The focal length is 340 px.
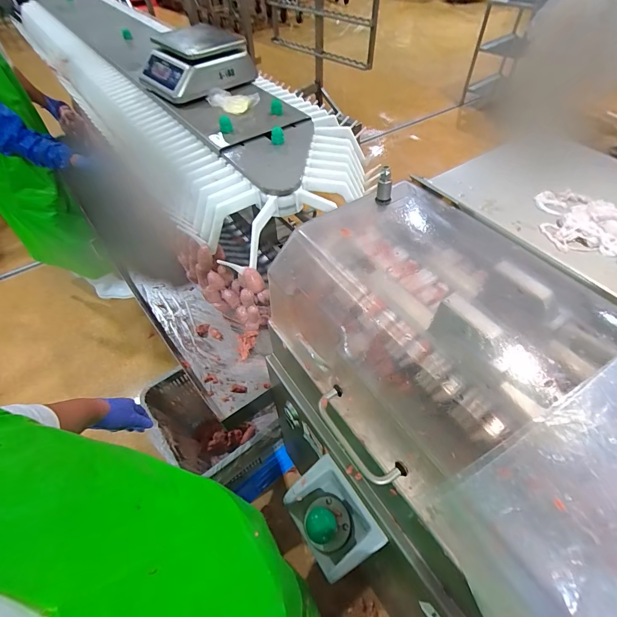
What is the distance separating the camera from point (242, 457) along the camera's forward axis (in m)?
0.97

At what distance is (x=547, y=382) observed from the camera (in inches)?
12.34

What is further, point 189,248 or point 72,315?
point 72,315

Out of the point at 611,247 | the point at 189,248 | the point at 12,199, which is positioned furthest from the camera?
the point at 12,199

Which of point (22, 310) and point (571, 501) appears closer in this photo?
point (571, 501)

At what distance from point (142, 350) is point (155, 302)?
33.70 inches

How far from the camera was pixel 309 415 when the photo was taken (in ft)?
2.02

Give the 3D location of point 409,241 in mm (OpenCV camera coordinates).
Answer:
(155, -103, 529)

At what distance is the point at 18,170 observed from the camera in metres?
1.36

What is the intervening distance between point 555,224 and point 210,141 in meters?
0.75

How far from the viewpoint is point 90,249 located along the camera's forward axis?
1605 millimetres

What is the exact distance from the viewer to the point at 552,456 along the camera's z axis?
282 mm

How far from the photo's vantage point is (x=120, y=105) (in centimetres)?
110.2

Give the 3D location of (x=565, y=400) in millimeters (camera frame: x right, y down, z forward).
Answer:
(228, 82, 305)

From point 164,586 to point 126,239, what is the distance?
1544 mm

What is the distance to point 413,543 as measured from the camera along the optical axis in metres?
0.48

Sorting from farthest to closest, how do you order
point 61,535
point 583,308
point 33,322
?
point 33,322
point 583,308
point 61,535

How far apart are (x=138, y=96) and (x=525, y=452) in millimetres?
1269

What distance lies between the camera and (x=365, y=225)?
527 millimetres

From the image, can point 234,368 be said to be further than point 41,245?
No

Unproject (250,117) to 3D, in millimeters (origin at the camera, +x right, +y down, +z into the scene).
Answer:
(-155, -511, 926)

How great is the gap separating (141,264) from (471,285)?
1.49m

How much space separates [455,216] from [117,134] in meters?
1.15
